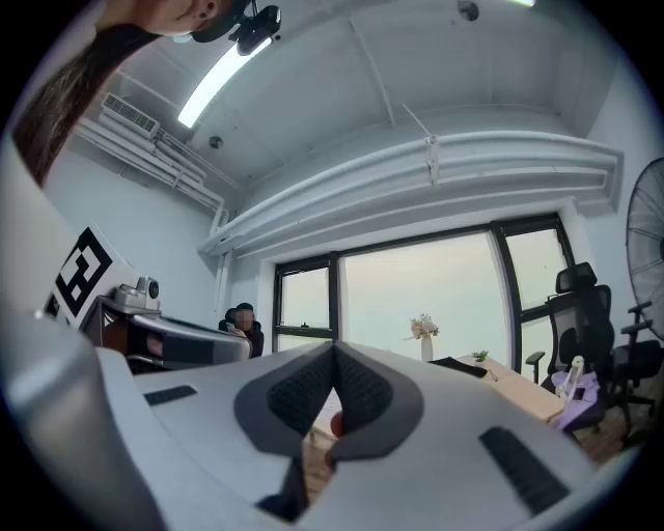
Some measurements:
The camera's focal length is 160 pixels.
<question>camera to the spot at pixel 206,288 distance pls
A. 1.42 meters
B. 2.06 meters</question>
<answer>B</answer>
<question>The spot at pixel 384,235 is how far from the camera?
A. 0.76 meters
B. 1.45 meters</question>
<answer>B</answer>
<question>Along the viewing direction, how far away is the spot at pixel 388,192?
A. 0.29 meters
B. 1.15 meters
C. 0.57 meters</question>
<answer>B</answer>
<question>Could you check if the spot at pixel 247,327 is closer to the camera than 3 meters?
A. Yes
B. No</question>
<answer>A</answer>
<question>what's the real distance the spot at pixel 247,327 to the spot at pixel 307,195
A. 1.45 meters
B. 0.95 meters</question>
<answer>A</answer>
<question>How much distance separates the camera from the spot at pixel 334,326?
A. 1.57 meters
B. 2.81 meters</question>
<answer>A</answer>
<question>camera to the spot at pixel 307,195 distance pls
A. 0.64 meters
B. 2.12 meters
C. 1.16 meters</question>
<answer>C</answer>
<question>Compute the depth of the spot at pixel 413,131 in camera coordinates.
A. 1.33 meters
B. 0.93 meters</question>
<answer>A</answer>
